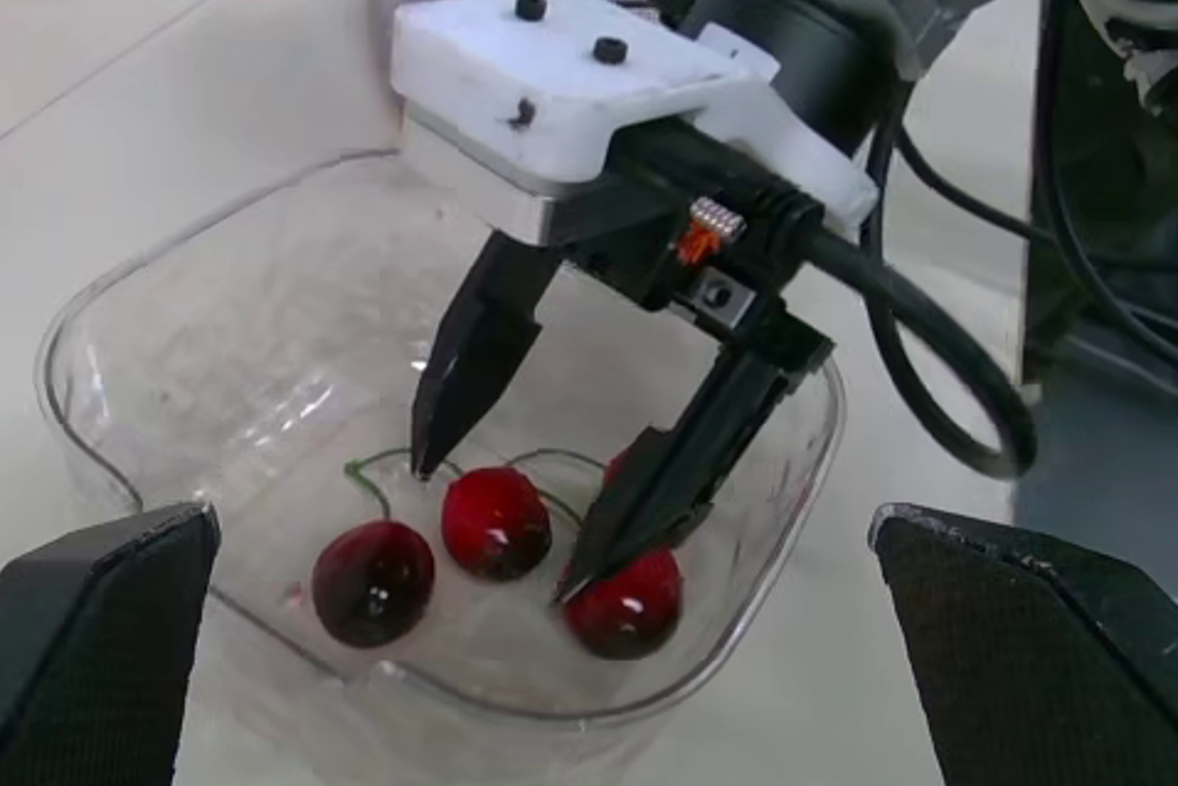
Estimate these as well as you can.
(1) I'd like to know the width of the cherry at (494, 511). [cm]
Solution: 2.8 centimetres, roughly.
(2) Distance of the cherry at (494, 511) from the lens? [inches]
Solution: The camera is 9.8 inches from the cherry at (494, 511).
